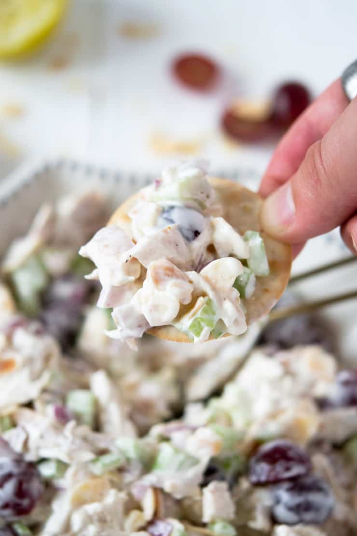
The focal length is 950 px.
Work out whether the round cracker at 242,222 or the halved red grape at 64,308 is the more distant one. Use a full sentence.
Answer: Of the round cracker at 242,222 and the halved red grape at 64,308, the more remote from the camera is the halved red grape.
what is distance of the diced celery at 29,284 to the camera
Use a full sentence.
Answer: The diced celery at 29,284 lies at roughly 13.2 inches from the camera.
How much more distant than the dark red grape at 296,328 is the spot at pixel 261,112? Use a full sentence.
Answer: How much farther the spot at pixel 261,112 is than the dark red grape at 296,328 from the camera: 3.7 inches.
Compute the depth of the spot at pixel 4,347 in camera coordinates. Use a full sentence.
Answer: Seen from the camera, the spot at pixel 4,347 lies at a depth of 12.0 inches.
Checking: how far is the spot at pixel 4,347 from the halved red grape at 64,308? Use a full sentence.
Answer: The actual distance between the spot at pixel 4,347 and the halved red grape at 64,308 is close to 1.4 inches.
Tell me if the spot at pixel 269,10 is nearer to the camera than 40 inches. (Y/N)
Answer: Y
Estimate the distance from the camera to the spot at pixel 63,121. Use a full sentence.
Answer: Measured from the camera, the spot at pixel 63,121 is 16.6 inches away.
